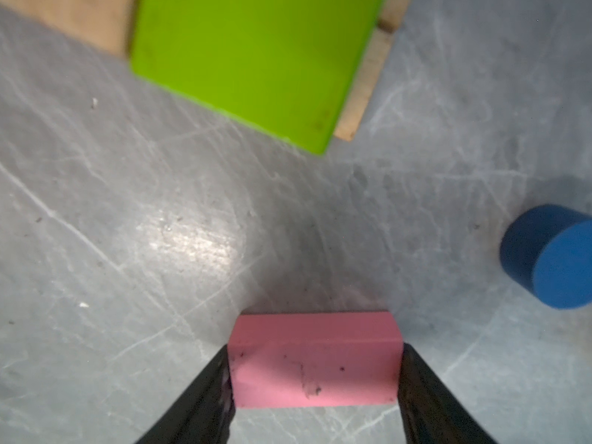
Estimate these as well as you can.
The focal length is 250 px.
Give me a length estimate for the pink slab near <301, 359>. About 2.3 inches.
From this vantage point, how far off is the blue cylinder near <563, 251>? About 3.0 inches.
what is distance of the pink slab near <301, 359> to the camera About 3.4 inches.
